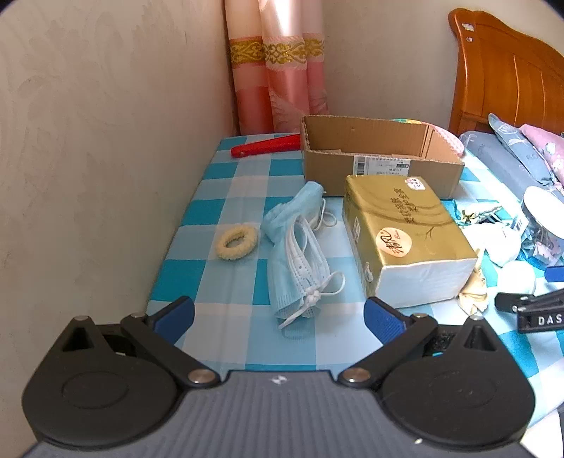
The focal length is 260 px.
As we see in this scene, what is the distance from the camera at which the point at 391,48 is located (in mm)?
855

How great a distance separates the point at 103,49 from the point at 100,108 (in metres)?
0.06

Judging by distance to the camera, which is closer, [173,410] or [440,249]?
[173,410]

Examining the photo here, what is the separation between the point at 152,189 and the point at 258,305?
166 millimetres

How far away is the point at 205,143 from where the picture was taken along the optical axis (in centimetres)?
42.6

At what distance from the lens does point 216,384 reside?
0.183ft

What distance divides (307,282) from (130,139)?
0.675ft

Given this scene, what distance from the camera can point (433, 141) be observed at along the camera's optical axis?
14.35 inches

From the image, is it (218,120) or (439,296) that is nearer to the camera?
(439,296)

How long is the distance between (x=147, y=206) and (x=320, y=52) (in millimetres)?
575

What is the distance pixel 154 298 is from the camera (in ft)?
0.79

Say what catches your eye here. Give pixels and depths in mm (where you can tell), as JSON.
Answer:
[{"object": "open cardboard box", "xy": [381, 155]}, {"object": "gold tissue pack", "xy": [405, 240], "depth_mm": 191}, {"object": "cream hair scrunchie", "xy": [237, 242], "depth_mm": 286}]

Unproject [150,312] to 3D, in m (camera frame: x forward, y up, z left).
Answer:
(0.229, -0.074, 0.126)

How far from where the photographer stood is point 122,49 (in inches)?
6.39

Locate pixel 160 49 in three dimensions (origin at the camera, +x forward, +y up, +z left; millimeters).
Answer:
(230, 224, 142)

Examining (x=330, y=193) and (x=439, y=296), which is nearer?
(x=439, y=296)

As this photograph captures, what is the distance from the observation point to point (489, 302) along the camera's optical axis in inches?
7.88

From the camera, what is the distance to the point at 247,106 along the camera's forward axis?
0.61 meters
